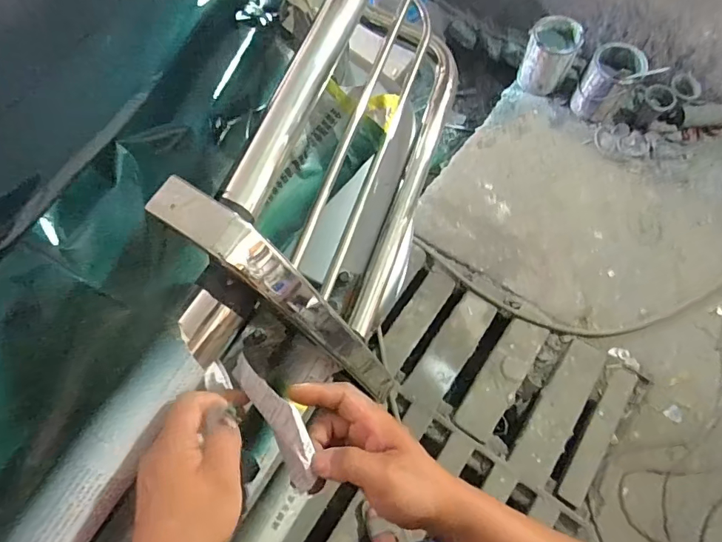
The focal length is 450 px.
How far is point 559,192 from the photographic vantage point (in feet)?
5.210

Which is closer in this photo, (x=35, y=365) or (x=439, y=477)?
(x=439, y=477)

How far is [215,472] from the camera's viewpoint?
0.307 metres

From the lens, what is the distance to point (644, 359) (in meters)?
1.357

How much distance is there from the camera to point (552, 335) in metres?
1.385

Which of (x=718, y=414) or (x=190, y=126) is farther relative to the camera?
(x=718, y=414)

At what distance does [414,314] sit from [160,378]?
3.707 feet

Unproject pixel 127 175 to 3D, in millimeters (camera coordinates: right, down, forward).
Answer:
(-205, -84, 399)

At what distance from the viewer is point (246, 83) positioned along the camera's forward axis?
471 mm

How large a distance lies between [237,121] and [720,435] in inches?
62.74

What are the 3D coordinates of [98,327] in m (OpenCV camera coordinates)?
(-0.233, 0.050, 0.409)

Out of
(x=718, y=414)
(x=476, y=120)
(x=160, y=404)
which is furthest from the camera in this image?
(x=476, y=120)

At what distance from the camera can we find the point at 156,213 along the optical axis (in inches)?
12.44

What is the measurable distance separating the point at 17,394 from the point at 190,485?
0.648 feet

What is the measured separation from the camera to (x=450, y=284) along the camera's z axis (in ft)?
4.796

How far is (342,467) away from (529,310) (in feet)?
3.961

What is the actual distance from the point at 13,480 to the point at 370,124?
49.1 centimetres

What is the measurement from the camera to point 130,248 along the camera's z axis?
415mm

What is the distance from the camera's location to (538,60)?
61.05 inches

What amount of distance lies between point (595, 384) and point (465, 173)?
2.589ft

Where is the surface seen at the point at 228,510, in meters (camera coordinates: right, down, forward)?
(-0.088, 0.159, 0.307)

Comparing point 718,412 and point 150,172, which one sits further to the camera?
point 718,412

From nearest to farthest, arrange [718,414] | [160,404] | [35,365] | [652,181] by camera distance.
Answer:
1. [160,404]
2. [35,365]
3. [718,414]
4. [652,181]
